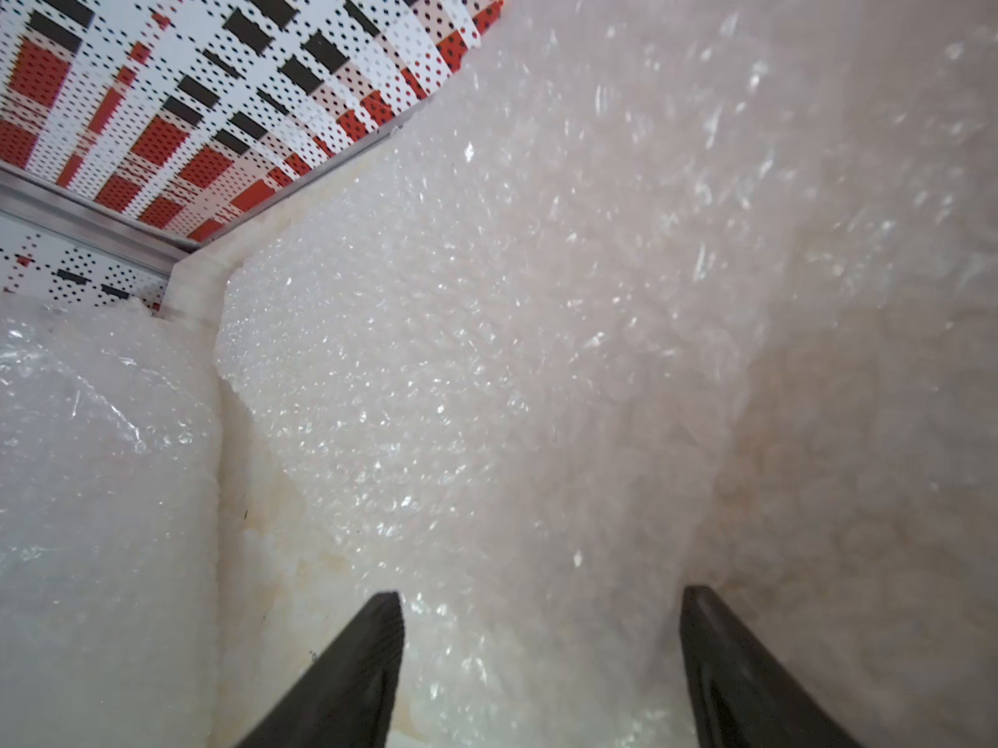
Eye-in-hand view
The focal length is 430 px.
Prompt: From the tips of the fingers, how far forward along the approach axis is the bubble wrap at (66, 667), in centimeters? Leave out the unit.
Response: 4.4

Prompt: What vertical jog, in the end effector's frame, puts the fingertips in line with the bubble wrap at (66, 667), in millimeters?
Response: 86 down

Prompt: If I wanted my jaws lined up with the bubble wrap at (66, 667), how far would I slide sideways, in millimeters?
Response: 191 to the left

